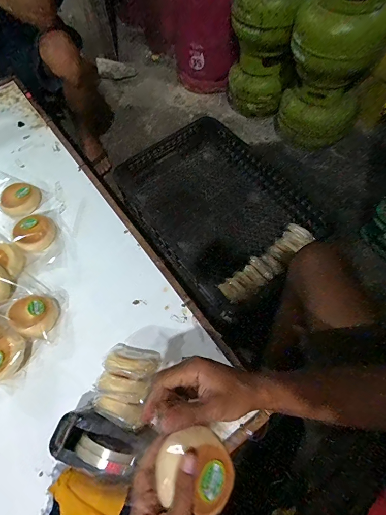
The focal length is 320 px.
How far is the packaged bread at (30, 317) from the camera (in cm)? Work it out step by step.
Edge pixels: (6, 316), (59, 316)
Actual span ~ 10.9 cm
Span in the image = 59 - 6 = 53 px
Depth = focal length * actual span / span in the image = 320 * 10.9 / 53 = 65.8 cm
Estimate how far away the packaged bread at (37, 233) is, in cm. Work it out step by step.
Edge pixels: (12, 233), (57, 233)
Actual span ~ 10.5 cm
Span in the image = 57 - 12 = 45 px
Depth = focal length * actual span / span in the image = 320 * 10.5 / 45 = 74.7 cm
